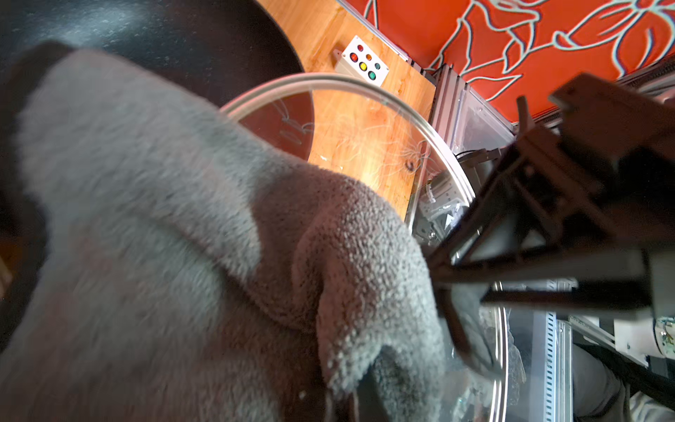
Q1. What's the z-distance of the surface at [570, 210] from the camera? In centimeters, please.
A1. Roughly 9.5cm.

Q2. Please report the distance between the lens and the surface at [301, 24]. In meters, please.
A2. Roughly 0.410m.

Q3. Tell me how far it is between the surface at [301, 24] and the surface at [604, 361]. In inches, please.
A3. Roughly 49.8in.

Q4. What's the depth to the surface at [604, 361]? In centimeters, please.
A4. Roughly 77.2cm.

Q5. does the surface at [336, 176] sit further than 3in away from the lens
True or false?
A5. True.

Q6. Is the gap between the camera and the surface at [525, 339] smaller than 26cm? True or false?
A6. False.

